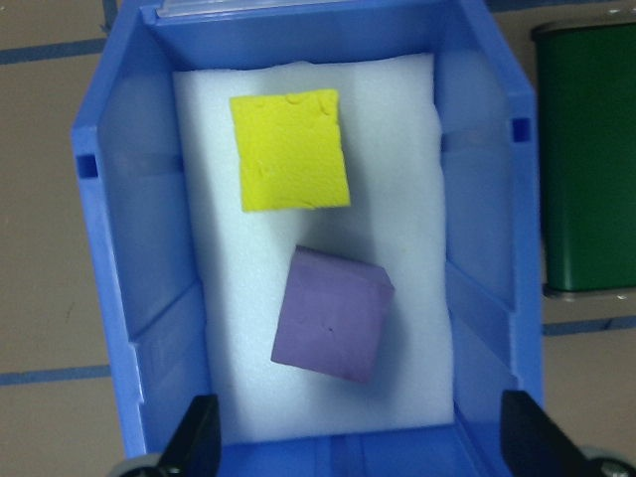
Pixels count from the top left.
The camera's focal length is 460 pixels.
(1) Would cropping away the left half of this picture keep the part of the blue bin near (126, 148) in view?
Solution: No.
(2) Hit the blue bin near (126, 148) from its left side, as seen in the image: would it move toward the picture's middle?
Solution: Yes.
